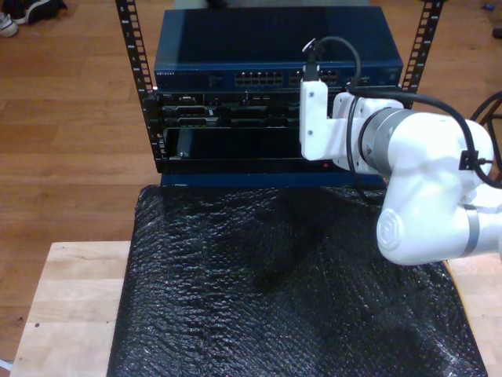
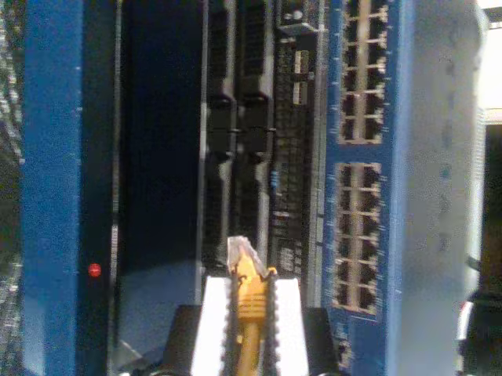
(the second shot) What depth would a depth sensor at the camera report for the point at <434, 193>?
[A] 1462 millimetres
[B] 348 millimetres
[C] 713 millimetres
B
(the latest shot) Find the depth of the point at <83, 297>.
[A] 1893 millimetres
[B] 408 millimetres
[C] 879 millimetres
B
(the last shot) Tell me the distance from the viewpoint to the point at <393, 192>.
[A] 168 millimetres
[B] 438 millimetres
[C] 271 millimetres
C
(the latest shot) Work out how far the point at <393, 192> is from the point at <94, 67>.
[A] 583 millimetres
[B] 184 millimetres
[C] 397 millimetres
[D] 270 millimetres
D
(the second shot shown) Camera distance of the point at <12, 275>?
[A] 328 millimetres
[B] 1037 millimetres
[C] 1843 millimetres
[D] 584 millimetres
A
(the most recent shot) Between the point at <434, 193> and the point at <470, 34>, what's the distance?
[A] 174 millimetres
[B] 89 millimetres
A
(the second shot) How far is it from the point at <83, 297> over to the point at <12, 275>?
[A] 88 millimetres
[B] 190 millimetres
A
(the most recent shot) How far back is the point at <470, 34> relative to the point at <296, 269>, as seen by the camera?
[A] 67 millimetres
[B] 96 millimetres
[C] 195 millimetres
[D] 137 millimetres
D
